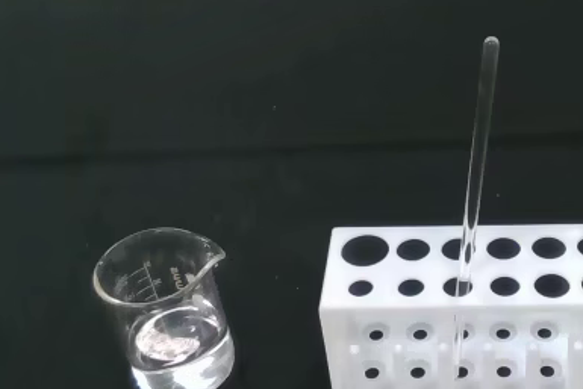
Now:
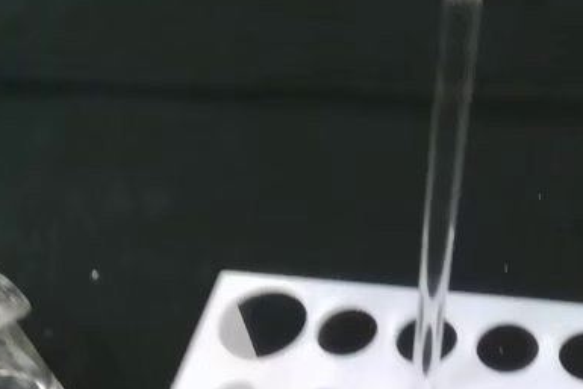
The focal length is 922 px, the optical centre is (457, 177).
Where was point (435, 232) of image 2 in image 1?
[476, 165]
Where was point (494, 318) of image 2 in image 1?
[494, 235]
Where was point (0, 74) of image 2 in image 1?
[109, 150]
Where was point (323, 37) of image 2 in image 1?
[334, 109]
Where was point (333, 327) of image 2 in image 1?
[403, 251]
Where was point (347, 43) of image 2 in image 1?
[352, 111]
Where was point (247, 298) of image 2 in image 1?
[352, 239]
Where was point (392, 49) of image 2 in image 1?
[384, 113]
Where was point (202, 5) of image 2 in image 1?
[243, 94]
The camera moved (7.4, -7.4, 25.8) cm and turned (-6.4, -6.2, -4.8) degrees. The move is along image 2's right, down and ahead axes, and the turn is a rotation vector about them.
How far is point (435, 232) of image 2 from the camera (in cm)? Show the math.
Same point in image 1: (476, 165)
Lens distortion: small
Corrected for the turn = (476, 165) rotated by (6.4, 6.2, 4.8) degrees = (582, 67)
Shift in y = 67 - 232 = -165 px
Pixels from centre = 67 - 177 = -110 px
Depth = (focal length * move down - pixels from centre * move ahead) / shift = (922 * (-7.4) - (-110) * 25.8) / (-165) = (-6822.8 - (-2838)) / (-165) = -3984.8 / (-165) = 24.2 cm
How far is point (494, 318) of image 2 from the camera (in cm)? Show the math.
Same point in image 1: (494, 235)
Lens distortion: small
Corrected for the turn = (494, 235) rotated by (6.4, 6.2, 4.8) degrees = (594, 139)
Shift in y = 139 - 318 = -179 px
Pixels from centre = 139 - 177 = -38 px
Depth = (focal length * move down - pixels from centre * move ahead) / shift = (922 * (-7.4) - (-38) * 25.8) / (-179) = (-6822.8 - (-980.4)) / (-179) = -5842.4 / (-179) = 32.6 cm
